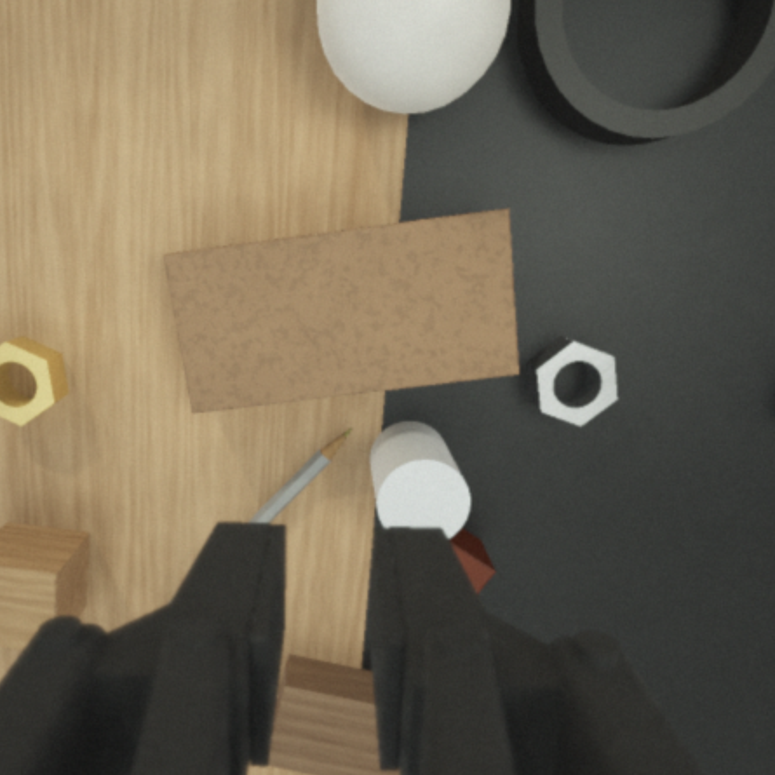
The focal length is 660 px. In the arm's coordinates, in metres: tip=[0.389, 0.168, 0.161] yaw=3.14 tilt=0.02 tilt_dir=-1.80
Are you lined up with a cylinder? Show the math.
Cylinder: at (417, 479)
Where the gripper would land: (331, 369)
Error right in the image ≈ 0.033 m
Error up in the image ≈ -0.038 m
Image right, in the arm's axes = (cos(yaw), sin(yaw)) = (cos(3.14), sin(3.14)) = (-1.000, 0.002)
Image up, in the arm's axes = (-sin(yaw), cos(yaw)) = (-0.002, -1.000)
Move = error right × image right + error up × image up = 0.033 × (-1.000, 0.002) + (-0.038) × (-0.002, -1.000) = (-0.033, 0.038) m
Target = tip + move = (0.389, 0.168) + (-0.033, 0.038) = (0.356, 0.206) m
Distance to move = √((-0.033)² + 0.038²) = 0.050 m
Lined up (within 0.02 m)? 0.050 ≥ 0.02, so no
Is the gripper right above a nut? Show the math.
Nut: at (591, 392)
Where the gripper would land: (331, 369)
Error right in the image ≈ 0.113 m
Error up in the image ≈ -0.012 m
Image right, in the arm's axes = (cos(yaw), sin(yaw)) = (cos(3.14), sin(3.14)) = (-1.000, 0.002)
Image up, in the arm's axes = (-sin(yaw), cos(yaw)) = (-0.002, -1.000)
Move = error right × image right + error up × image up = 0.113 × (-1.000, 0.002) + (-0.012) × (-0.002, -1.000) = (-0.113, 0.012) m
Target = tip + move = (0.389, 0.168) + (-0.113, 0.012) = (0.276, 0.180) m
Distance to move = √((-0.113)² + 0.012²) = 0.114 m
Lined up (within 0.02 m)? 0.114 ≥ 0.02, so no
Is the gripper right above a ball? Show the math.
Ball: at (411, 35)
Where the gripper would land: (331, 369)
Error right in the image ≈ 0.022 m
Error up in the image ≈ 0.114 m
Image right, in the arm's axes = (cos(yaw), sin(yaw)) = (cos(3.14), sin(3.14)) = (-1.000, 0.002)
Image up, in the arm's axes = (-sin(yaw), cos(yaw)) = (-0.002, -1.000)
Move = error right × image right + error up × image up = 0.022 × (-1.000, 0.002) + 0.114 × (-0.002, -1.000) = (-0.022, -0.114) m
Target = tip + move = (0.389, 0.168) + (-0.022, -0.114) = (0.367, 0.054) m
Distance to move = √((-0.022)² + (-0.114)²) = 0.116 m
Lined up (within 0.02 m)? 0.116 ≥ 0.02, so no
